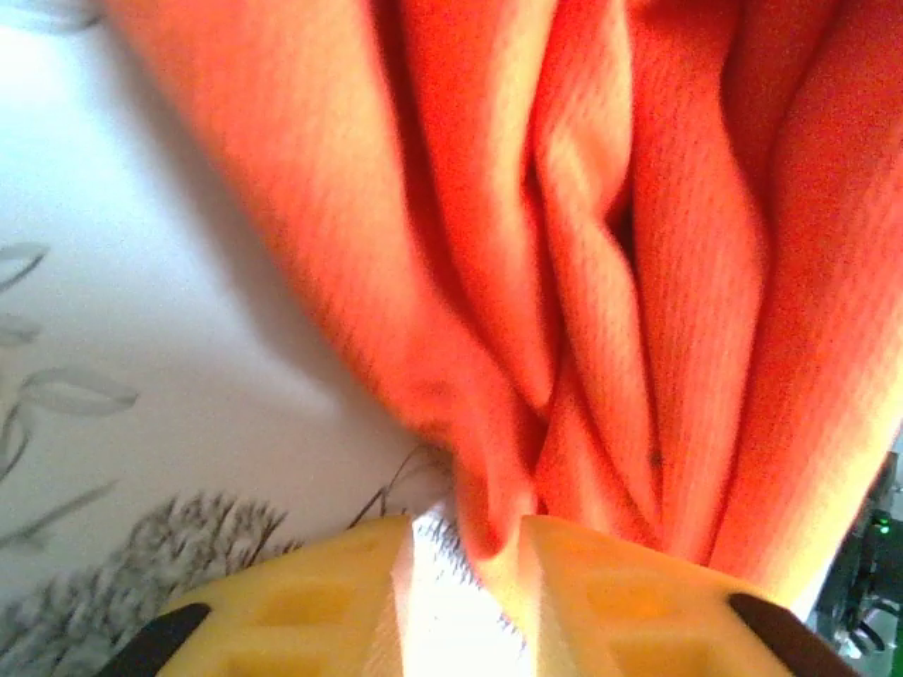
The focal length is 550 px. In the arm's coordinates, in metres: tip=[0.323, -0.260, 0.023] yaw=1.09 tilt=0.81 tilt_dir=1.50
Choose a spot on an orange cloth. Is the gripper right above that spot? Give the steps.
Orange cloth: at (594, 233)
Spot straight below the gripper: (440, 526)
Gap right in the image ≈ 0.009 m
Gap up in the image ≈ 0.051 m
Image right, in the arm's axes = (cos(yaw), sin(yaw)) = (cos(1.09), sin(1.09)) = (0.462, 0.887)
Image up, in the arm's axes = (-sin(yaw), cos(yaw)) = (-0.887, 0.462)
Move = gap right × image right + gap up × image up = 0.009 × (0.462, 0.887) + 0.051 × (-0.887, 0.462) = (-0.041, 0.032) m
Target = tip + move = (0.323, -0.260) + (-0.041, 0.032) = (0.282, -0.228) m
Distance to move = √((-0.041)² + 0.032²) = 0.052 m
Lined up (within 0.02 m)? 0.052 ≥ 0.02, so no
